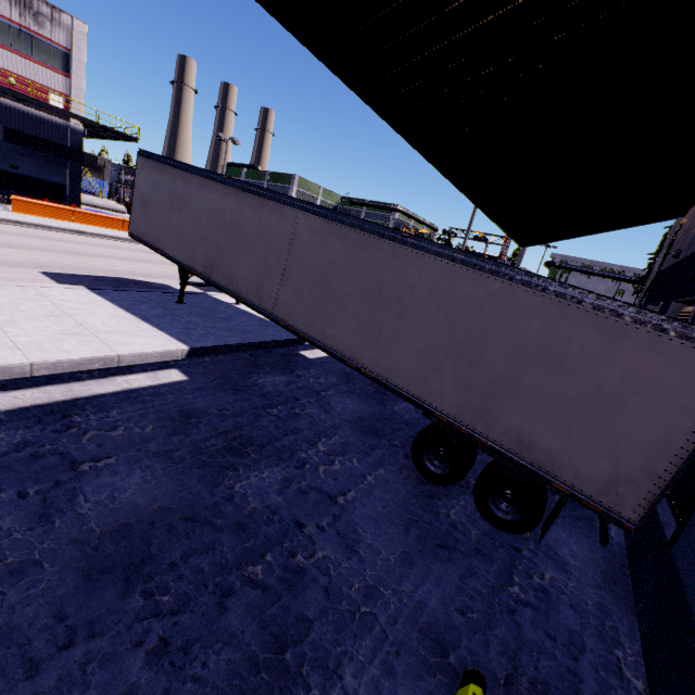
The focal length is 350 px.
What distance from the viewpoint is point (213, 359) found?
8.61 meters

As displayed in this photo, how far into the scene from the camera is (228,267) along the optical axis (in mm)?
9219

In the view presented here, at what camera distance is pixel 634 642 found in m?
4.57

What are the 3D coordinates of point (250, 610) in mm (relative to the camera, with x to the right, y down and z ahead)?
(-992, 2688, 3547)

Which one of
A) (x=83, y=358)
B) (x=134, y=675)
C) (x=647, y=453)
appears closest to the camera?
(x=134, y=675)

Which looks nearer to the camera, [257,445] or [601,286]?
[257,445]

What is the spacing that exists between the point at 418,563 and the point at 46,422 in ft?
18.7

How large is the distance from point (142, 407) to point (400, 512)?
15.5 ft

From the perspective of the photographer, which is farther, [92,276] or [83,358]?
[92,276]

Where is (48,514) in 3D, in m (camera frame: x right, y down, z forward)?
(-3.32, 1.85, 3.86)

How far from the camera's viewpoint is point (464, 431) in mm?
5977

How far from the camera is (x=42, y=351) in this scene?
19.4 ft

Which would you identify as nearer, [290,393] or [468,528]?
[468,528]

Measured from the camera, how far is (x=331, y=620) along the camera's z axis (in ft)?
12.1

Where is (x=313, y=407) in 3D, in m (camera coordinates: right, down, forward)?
(-0.77, 1.36, 7.86)

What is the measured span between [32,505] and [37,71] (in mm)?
38496

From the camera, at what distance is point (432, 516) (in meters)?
5.68

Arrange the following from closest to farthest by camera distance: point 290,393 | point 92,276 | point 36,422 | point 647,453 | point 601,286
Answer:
point 647,453, point 36,422, point 290,393, point 92,276, point 601,286

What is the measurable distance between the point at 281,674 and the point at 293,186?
78.2m

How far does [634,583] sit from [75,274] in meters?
16.9

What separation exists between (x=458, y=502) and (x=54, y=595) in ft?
18.4

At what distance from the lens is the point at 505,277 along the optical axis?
17.8 feet

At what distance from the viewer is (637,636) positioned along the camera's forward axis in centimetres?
466
